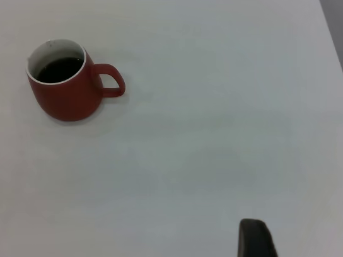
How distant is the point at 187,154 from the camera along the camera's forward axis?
530 mm

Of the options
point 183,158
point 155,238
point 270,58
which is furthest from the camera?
point 270,58

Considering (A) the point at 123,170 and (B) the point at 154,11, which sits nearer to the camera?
(A) the point at 123,170

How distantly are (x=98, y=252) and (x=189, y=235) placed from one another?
11.3 centimetres

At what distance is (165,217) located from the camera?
0.483m

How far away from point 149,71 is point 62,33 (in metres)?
0.168

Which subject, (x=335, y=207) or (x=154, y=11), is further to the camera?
(x=154, y=11)

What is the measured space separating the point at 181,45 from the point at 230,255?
34.5cm

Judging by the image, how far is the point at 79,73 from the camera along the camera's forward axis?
0.501m

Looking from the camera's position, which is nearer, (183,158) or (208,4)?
(183,158)

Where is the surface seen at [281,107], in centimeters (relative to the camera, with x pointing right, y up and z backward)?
(16.2, 3.1, -56.9)

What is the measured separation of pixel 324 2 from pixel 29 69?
0.603 meters

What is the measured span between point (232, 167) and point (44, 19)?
414 millimetres

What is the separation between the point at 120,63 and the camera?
0.618m

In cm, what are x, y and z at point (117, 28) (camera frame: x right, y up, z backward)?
(-9.2, 17.0, -65.9)

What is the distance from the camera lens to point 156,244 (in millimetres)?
465

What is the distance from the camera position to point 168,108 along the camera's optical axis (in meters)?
0.572

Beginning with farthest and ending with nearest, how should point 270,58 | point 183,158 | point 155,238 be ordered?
point 270,58, point 183,158, point 155,238

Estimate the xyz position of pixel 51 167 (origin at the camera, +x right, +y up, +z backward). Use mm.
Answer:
(-163, -53, -523)

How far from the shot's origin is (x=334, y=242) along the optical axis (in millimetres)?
464

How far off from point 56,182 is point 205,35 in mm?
338

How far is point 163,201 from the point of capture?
0.494m

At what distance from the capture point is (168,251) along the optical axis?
46.1 centimetres
